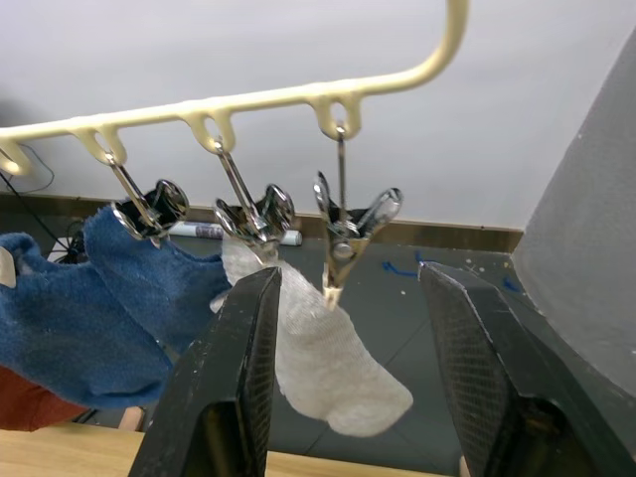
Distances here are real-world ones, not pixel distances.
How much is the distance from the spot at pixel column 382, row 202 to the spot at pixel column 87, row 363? Around 24.0 centimeters
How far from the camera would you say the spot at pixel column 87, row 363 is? Around 26.9 centimeters
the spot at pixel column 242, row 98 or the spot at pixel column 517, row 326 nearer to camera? The spot at pixel column 517, row 326
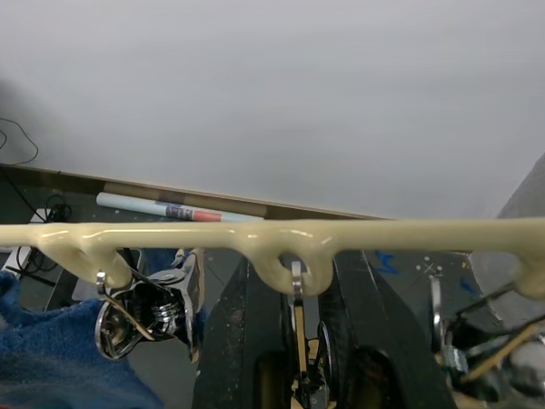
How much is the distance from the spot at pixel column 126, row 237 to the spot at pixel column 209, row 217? Around 104.7 centimeters
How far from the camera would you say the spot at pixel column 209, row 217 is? Around 110.4 centimeters
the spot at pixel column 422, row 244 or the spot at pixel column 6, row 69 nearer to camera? The spot at pixel column 422, row 244
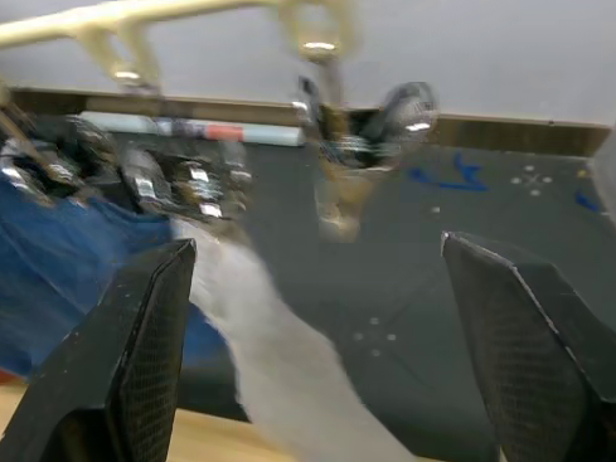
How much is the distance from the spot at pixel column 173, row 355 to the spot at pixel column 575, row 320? Around 6.3 centimeters
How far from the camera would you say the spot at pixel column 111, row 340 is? Around 6.7 centimeters
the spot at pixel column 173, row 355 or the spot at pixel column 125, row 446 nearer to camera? The spot at pixel column 125, row 446
